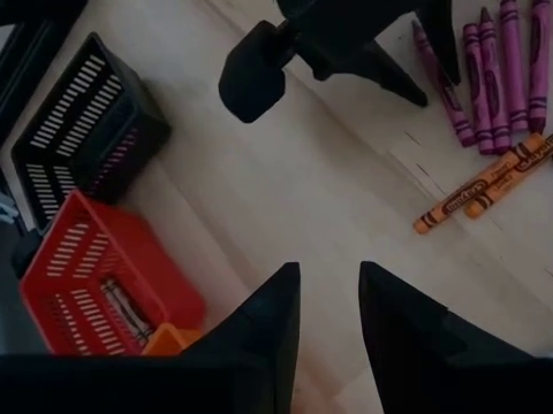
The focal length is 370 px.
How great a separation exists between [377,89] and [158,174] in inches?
8.21

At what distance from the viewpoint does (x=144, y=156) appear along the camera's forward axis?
34.4 centimetres

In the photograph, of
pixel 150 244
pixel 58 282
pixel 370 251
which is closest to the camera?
pixel 370 251

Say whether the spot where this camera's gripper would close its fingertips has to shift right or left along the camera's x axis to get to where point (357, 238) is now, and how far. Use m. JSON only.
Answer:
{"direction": "right", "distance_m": 0.038}

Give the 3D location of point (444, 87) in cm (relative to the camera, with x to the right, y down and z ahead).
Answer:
(10.4, -7.4, 22.8)

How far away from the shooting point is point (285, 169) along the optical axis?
0.283m

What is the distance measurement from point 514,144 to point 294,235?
15.0 centimetres

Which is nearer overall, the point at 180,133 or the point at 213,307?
the point at 213,307

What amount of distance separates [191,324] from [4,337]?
81.77 inches

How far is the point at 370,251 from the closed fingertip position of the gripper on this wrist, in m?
0.143

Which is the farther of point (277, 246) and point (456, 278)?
point (277, 246)

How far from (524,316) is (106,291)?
331mm

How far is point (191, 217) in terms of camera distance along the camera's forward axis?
324mm

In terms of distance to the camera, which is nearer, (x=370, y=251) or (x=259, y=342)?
(x=259, y=342)

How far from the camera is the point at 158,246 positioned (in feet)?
1.090

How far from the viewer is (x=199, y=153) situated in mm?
329

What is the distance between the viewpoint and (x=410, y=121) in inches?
9.44

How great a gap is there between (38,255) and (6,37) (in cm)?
37.4

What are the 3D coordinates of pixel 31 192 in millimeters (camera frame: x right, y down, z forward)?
(-229, -14, 361)

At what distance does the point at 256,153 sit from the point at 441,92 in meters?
0.141

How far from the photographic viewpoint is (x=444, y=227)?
22.2 cm

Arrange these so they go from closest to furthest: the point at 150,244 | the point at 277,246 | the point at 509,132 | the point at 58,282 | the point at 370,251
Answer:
the point at 509,132 < the point at 370,251 < the point at 277,246 < the point at 150,244 < the point at 58,282

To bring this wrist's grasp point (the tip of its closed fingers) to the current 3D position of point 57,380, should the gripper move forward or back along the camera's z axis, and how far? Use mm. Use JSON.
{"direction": "back", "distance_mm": 72}

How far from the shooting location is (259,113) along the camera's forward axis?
0.217 metres

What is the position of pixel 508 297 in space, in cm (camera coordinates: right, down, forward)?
(12.9, 5.0, 20.0)

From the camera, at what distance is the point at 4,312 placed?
1.881 metres

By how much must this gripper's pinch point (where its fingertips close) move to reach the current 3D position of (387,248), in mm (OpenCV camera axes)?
(56, 8, 129)
